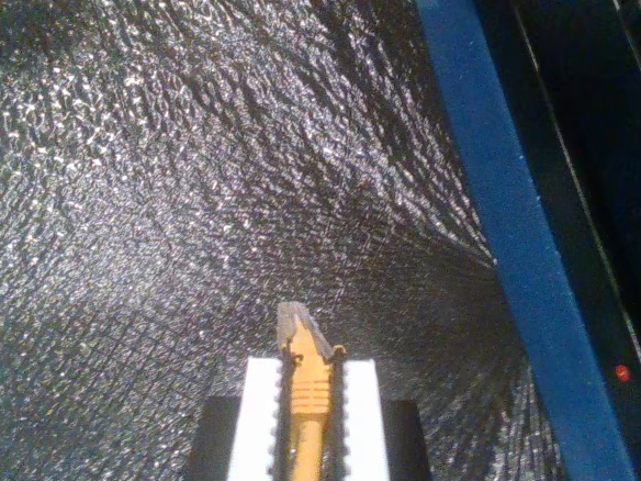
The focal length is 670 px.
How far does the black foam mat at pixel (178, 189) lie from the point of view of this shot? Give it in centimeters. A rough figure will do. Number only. 40
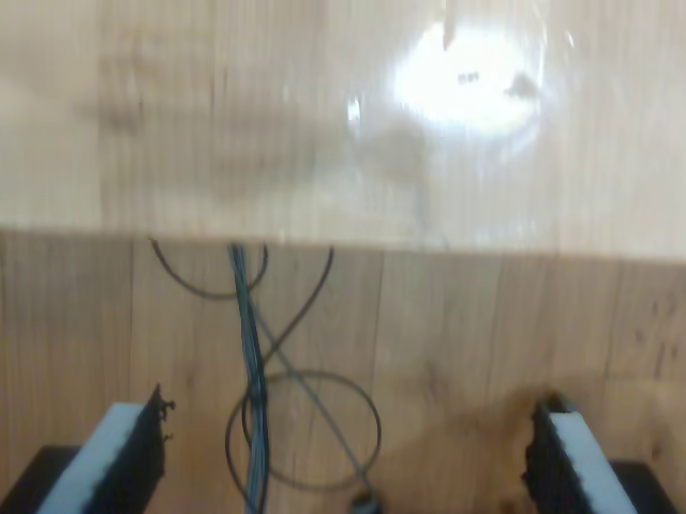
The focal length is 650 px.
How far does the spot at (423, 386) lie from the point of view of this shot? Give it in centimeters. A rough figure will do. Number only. 30
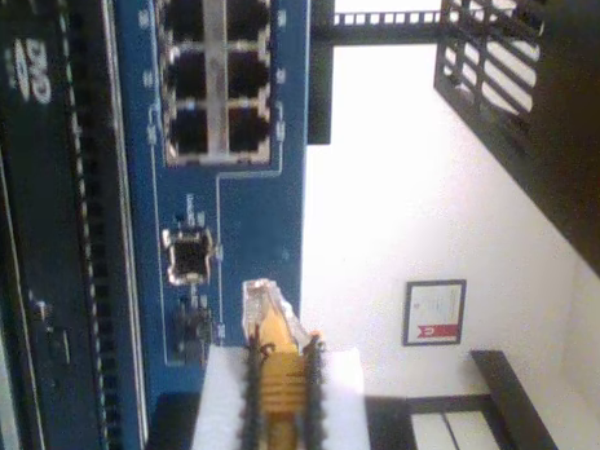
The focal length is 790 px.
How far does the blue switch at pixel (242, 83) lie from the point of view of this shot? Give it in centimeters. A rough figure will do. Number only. 19
